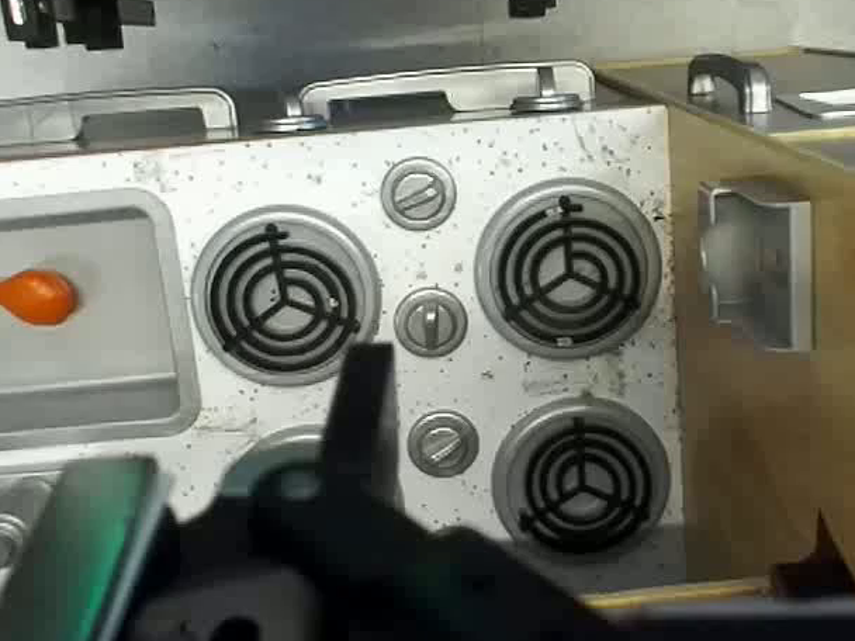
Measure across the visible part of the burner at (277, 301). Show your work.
True span ≈ 12.9 cm
Opposite edges: (220, 358), (347, 232)
Span in pixels = √((347 - 220)² + (358 - 232)²) = 179 px
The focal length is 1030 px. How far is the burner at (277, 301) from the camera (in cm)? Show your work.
Depth = focal length · true span / span in pixels = 1030 · 12.9 / 179 = 74.2 cm
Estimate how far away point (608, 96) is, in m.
0.798
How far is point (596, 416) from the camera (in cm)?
77.4
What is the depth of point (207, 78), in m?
1.236
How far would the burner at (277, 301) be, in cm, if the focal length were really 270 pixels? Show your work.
Depth = focal length · true span / span in pixels = 270 · 12.9 / 179 = 19.5 cm
